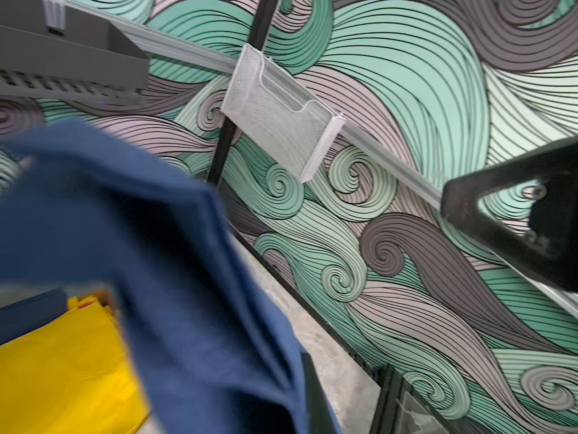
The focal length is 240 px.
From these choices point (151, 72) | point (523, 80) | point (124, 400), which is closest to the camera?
point (124, 400)

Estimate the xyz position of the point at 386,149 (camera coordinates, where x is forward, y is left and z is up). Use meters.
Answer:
(0.509, -0.205, 0.131)

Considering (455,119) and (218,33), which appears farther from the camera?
(218,33)

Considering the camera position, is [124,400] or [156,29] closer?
[124,400]

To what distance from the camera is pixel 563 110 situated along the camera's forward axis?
379mm

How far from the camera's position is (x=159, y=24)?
1.491 feet

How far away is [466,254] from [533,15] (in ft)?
1.258

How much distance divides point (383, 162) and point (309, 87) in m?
0.250

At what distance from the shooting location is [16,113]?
0.390 meters

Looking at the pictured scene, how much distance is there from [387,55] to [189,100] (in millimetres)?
453

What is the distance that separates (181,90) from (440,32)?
534mm

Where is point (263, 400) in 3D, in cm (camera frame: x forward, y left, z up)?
(6.9, 0.7, -4.9)

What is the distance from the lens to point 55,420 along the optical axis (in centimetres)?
30.1

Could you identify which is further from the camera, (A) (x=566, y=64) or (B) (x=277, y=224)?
(B) (x=277, y=224)

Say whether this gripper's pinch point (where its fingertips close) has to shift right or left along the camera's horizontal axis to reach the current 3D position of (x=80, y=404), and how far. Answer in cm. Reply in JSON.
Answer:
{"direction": "left", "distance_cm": 27.9}

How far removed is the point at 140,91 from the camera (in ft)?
1.203

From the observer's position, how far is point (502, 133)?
1.391 feet

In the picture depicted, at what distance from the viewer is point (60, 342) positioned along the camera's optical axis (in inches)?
13.93

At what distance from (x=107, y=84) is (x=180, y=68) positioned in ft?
0.864

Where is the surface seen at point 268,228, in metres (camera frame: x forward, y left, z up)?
(0.764, 0.062, -0.035)

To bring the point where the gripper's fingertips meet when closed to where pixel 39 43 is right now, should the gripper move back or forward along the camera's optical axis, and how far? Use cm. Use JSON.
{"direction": "forward", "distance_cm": 15.3}

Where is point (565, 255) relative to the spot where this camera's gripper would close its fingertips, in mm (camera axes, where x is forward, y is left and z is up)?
(20, -131, 36)

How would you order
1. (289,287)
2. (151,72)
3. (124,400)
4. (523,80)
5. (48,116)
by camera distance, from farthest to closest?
(289,287) → (151,72) → (48,116) → (523,80) → (124,400)

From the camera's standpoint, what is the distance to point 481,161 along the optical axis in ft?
1.474

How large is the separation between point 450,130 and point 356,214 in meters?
0.252

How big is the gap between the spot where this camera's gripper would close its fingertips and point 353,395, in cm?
57.2

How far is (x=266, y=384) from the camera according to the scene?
72 millimetres
